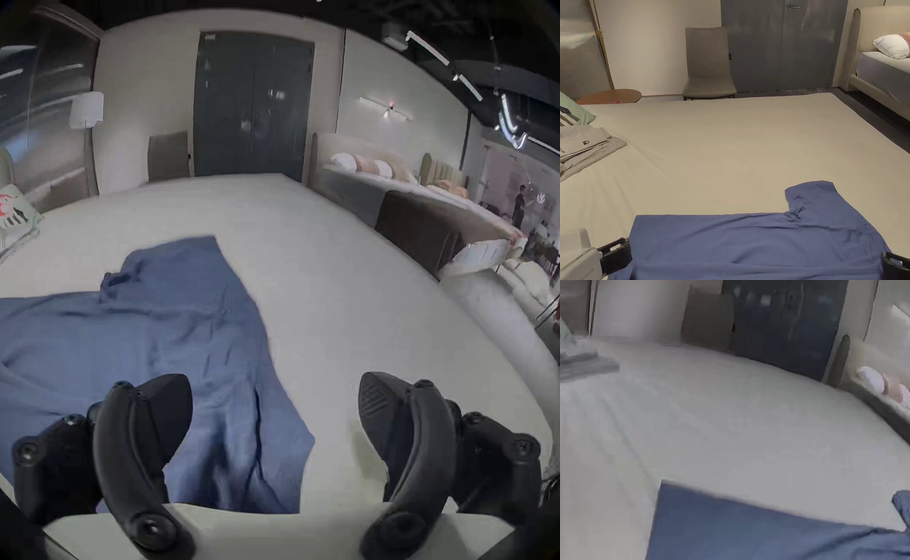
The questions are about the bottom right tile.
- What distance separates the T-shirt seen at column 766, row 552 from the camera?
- 0.24 m
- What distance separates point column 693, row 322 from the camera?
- 1.76 m
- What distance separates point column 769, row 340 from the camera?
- 2.75 m
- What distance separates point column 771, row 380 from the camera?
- 0.94 m
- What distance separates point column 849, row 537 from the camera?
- 0.30 m
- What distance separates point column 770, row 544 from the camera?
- 0.25 m
